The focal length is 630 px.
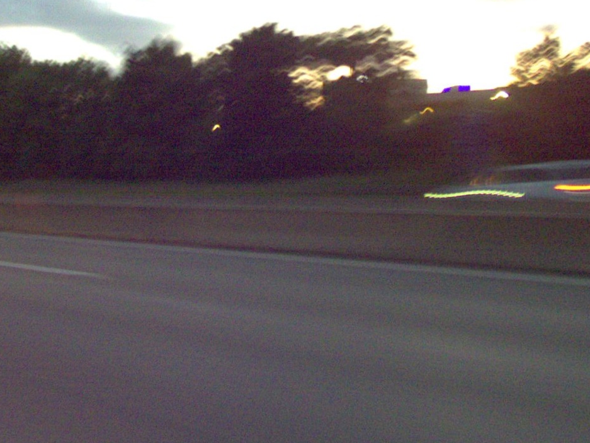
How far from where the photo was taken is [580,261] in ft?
32.3

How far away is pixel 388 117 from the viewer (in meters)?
47.1

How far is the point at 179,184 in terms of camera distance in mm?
48411

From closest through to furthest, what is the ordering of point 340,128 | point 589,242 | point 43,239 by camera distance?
point 589,242
point 43,239
point 340,128

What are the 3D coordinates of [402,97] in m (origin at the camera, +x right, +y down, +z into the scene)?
(6.63, -7.61, 40.92)

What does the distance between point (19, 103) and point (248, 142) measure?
26.9 meters

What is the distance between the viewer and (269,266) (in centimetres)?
1050

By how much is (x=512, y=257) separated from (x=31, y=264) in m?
7.98

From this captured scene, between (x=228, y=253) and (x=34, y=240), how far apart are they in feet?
19.5

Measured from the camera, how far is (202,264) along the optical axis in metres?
10.8

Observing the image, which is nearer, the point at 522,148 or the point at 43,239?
the point at 43,239

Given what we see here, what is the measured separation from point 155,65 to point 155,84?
1.63 metres

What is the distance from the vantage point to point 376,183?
3594cm

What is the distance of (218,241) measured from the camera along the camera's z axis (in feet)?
43.3

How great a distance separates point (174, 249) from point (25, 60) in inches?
2434

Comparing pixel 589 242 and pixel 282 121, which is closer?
pixel 589 242

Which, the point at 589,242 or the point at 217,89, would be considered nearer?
the point at 589,242

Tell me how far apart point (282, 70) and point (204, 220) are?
30.5 metres

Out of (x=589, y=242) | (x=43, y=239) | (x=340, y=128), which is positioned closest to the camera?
(x=589, y=242)

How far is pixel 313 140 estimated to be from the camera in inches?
1672

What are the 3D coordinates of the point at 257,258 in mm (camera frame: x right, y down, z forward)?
(-728, 656, 11748)

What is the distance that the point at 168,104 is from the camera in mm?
48343

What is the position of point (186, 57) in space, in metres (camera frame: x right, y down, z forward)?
(-9.52, -13.97, 53.81)
